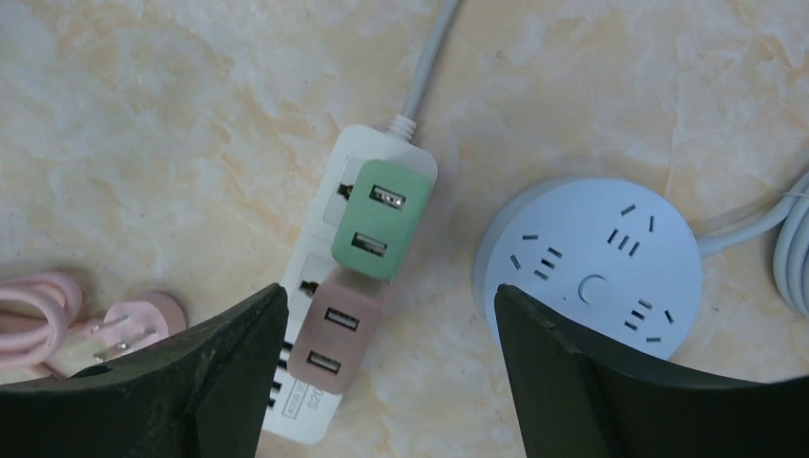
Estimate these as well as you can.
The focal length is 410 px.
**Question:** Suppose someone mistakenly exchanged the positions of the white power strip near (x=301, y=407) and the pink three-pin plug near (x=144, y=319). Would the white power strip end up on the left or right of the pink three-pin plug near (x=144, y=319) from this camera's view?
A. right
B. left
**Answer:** B

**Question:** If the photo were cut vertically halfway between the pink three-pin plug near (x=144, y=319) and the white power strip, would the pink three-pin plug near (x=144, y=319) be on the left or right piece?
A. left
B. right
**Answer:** A

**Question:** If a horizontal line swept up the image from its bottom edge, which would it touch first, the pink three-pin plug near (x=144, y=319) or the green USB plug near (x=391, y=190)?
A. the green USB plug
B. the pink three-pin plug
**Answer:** B

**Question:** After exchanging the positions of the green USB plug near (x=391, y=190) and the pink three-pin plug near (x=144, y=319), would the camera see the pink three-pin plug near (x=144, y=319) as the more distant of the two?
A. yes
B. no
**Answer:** B

